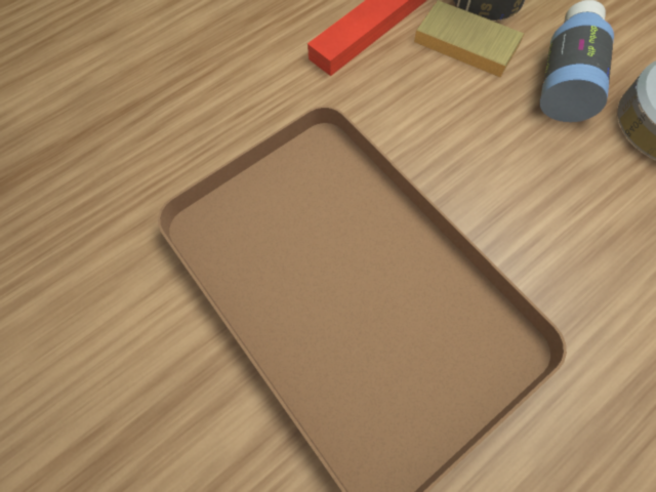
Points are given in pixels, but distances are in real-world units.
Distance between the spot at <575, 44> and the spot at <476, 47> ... 75 millimeters
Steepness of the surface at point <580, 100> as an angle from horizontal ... 90°
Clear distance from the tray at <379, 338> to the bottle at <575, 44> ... 128 millimeters
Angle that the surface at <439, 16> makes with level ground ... 0°
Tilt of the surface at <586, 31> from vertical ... 78°
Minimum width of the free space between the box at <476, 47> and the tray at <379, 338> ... 112 millimeters
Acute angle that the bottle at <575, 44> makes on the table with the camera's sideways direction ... 72°
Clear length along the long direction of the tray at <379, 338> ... 246 millimeters
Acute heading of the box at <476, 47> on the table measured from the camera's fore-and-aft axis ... 55°
